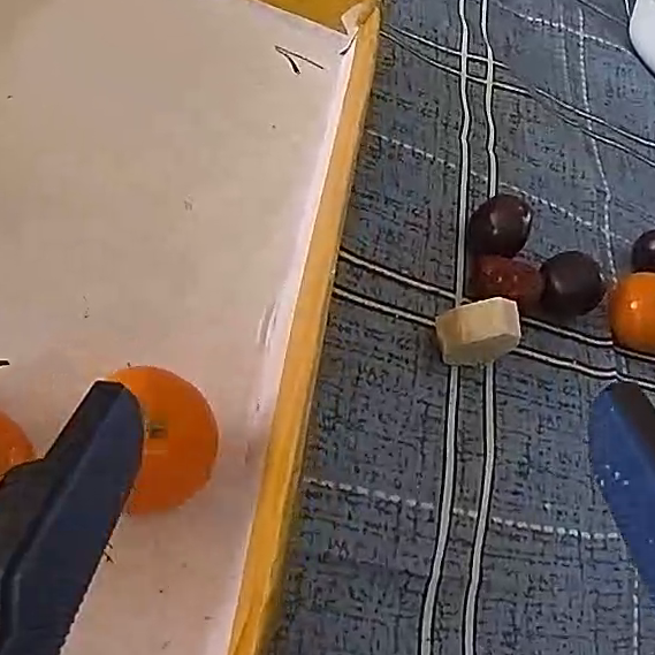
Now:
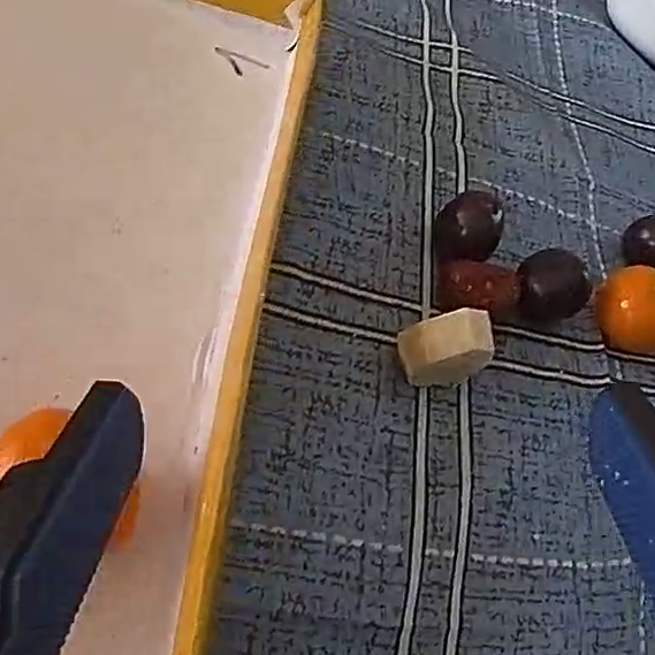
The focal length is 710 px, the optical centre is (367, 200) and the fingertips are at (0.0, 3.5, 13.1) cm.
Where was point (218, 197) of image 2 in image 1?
[280, 185]
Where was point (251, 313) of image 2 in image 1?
[315, 294]
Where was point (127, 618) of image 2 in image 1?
[191, 560]
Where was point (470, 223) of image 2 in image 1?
[501, 224]
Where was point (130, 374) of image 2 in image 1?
[198, 343]
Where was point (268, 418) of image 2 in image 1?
[321, 384]
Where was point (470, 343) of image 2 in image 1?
[500, 328]
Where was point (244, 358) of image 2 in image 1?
[309, 334]
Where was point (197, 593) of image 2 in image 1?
[277, 527]
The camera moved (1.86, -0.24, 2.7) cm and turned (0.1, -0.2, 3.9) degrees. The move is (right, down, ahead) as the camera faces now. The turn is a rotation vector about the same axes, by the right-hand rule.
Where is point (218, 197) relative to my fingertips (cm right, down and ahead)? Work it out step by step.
Match in image 1: (280, 185)
Lens distortion: small
Without the rotation = (280, 185) rotated by (-0.1, 0.2, -3.9) degrees = (282, 192)
Shift in x = 282 - 218 = 64 px
Pixels from centre = 282 - 367 = -85 px
Depth = (focal length × move right - pixels from centre × move ahead) / shift = (710 × 1.86 - (-85) × 2.7) / 64 = (1320.6 - (-229.5)) / 64 = 1550.1 / 64 = 24.2 cm
Right of the camera = (x - centre x) × depth / focal length = (218 - 367) × 24.2 / 710 = -5.1 cm
Down from the camera = (y - centre y) × depth / focal length = (197 - 200) × 24.2 / 710 = -0.1 cm
Offset = (right, down, depth) - fingertips = (-5.1, -0.1, 24.2) - (0.0, 3.5, 13.1) = (-5.1, -3.6, 11.1) cm
Between the fingers? no
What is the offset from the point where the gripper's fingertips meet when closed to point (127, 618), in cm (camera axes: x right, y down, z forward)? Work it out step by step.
Match in image 1: (191, 560)
Lens distortion: too large to triangulate
Depth by eye ≈ 14.5 cm
Right of the camera ≈ -5.9 cm
Down from the camera ≈ 10.3 cm
Offset = (right, down, depth) - fingertips = (-5.9, 10.3, 14.5) - (0.0, 3.5, 13.1) = (-5.9, 6.8, 1.4) cm
Between the fingers? no
